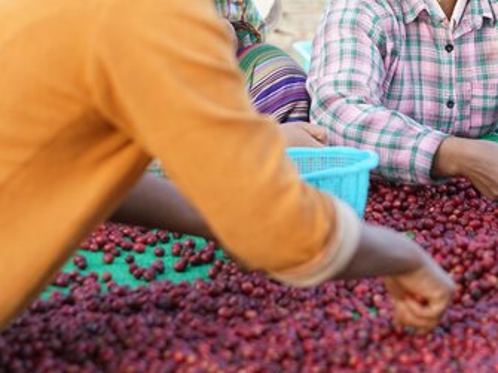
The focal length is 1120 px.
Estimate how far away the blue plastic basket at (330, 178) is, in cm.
276.0
